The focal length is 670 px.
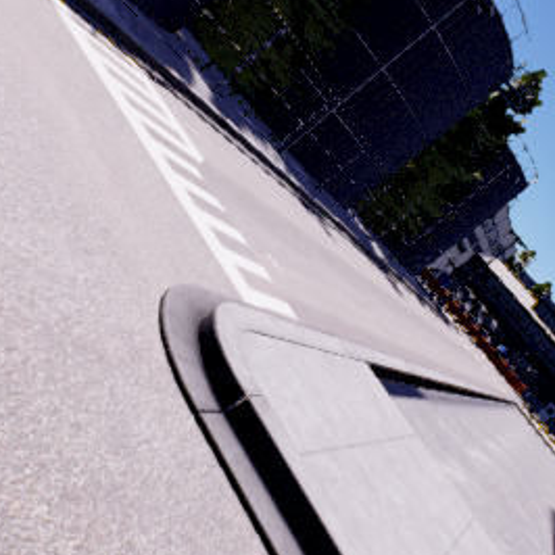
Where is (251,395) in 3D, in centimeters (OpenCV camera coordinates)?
(-19, 87, 523)

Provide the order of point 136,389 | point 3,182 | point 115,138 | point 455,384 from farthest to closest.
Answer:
point 455,384
point 115,138
point 3,182
point 136,389

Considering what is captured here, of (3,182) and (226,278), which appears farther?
(226,278)

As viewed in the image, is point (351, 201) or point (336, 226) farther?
point (351, 201)

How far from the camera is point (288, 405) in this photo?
584cm

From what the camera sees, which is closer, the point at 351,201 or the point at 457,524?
the point at 457,524

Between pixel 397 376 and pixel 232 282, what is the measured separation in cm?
599

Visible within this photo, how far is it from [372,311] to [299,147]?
1668 cm

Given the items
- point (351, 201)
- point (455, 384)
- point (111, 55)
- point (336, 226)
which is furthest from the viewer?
point (351, 201)

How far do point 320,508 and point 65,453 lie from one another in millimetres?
2107

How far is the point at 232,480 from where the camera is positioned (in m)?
4.63

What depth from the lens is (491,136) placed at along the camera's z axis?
4604 centimetres

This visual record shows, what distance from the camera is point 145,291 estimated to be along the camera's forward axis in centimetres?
558

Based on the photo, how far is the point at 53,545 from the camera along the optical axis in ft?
9.68

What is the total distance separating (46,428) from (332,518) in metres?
2.35

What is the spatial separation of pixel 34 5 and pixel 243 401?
6.83 meters

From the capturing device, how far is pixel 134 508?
3.59m

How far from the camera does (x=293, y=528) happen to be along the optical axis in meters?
4.83

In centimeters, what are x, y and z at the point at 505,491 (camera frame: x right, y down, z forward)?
(491, 448, 1488)

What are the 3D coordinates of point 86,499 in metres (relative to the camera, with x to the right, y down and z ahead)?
(-0.90, 1.02, 3.31)

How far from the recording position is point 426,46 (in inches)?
1231

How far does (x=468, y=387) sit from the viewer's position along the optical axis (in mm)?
23533

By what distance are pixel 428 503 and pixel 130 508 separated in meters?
4.95
